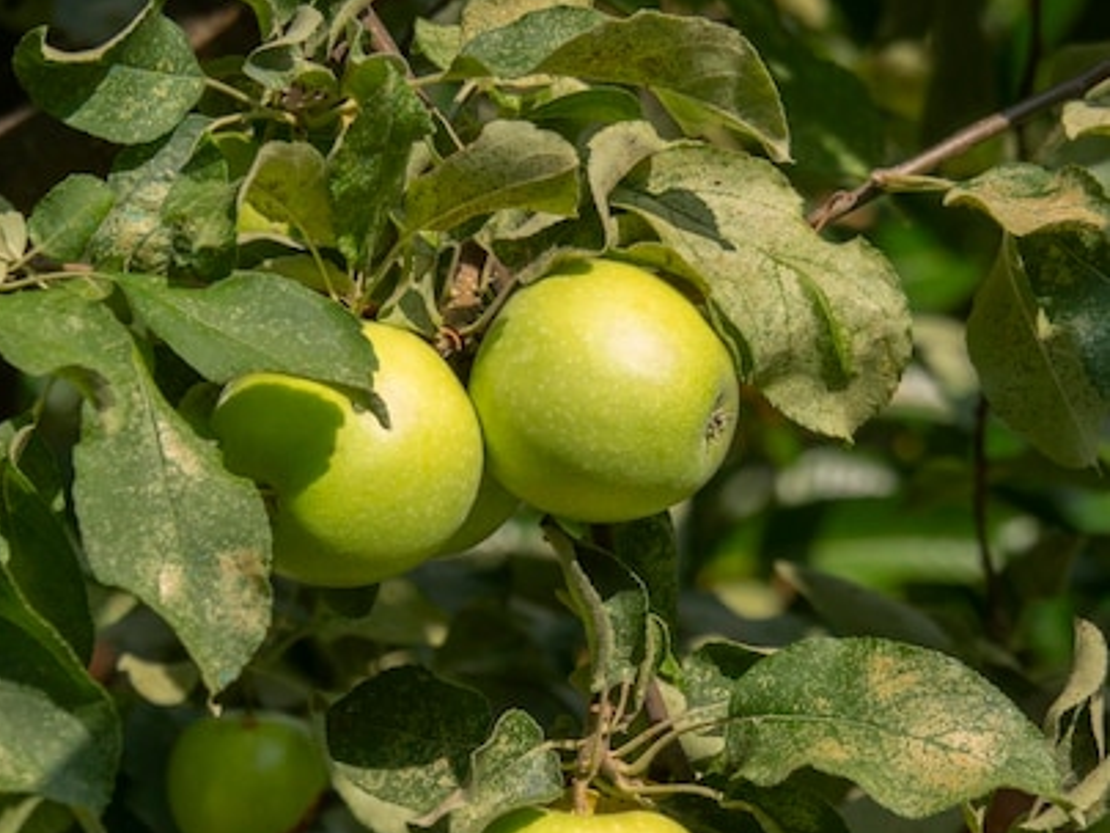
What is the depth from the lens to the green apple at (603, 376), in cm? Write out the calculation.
Edges: (467, 388), (740, 388)
Real size across the view ≈ 7.1 cm
Apparent size = 740 - 467 = 273 px
Focal length ≈ 5200 px
Depth = focal length * real size / apparent size = 5200 * 7.1 / 273 = 135.2 cm
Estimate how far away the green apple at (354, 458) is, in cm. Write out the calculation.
Edges: (228, 467), (450, 367)
Real size across the view ≈ 6.2 cm
Apparent size = sqrt((450 - 228)^2 + (467 - 367)^2) = 243 px
Depth = focal length * real size / apparent size = 5200 * 6.2 / 243 = 132.7 cm
